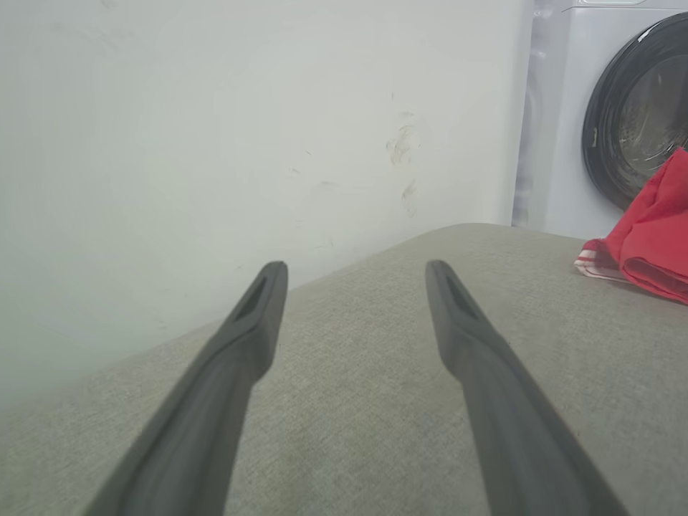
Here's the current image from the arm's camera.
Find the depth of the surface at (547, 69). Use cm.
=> ~86.1 cm
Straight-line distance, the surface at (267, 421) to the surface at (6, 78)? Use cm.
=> ~36.7 cm
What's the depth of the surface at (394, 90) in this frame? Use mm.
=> ~599 mm
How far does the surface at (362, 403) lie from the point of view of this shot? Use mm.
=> ~197 mm
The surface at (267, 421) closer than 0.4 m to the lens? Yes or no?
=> Yes
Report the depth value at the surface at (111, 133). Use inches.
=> ~14.3 in
